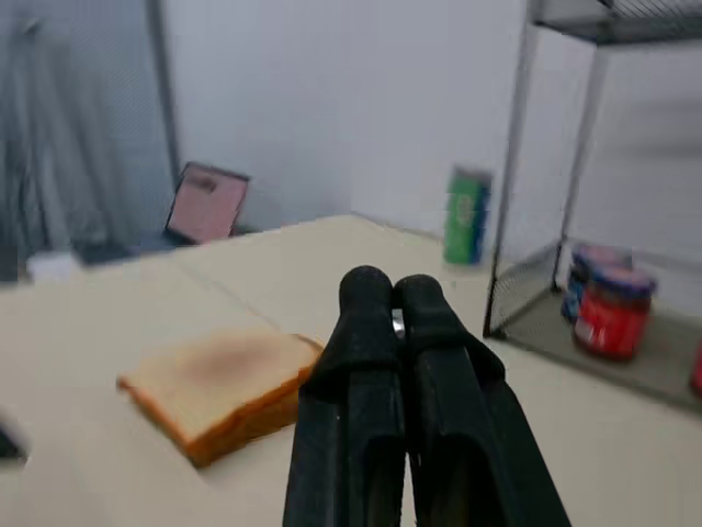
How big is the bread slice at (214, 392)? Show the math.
Actual size ≈ 13.6 cm
Opposite edges: (155, 422), (315, 342)
Size in pixels = √((315 − 155)² + (422 − 342)²) = 179 px
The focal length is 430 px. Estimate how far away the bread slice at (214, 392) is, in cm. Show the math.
Depth = focal length × actual size / size in pixels = 430 × 13.6 / 179 = 32.7 cm
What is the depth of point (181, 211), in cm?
112.2
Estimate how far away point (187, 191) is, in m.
1.127
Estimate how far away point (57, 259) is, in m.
1.109
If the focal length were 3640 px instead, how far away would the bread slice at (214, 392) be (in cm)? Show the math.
Depth = focal length × actual size / size in pixels = 3640 × 13.6 / 179 = 276.6 cm
